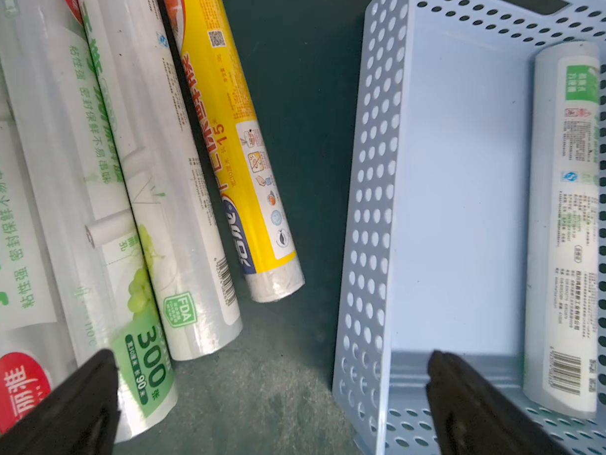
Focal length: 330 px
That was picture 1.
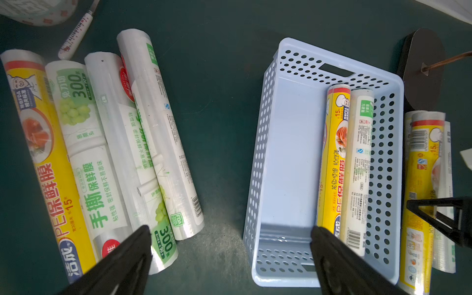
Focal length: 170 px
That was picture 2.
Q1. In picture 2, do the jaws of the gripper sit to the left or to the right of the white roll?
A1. right

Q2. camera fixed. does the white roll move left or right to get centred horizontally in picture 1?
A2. left

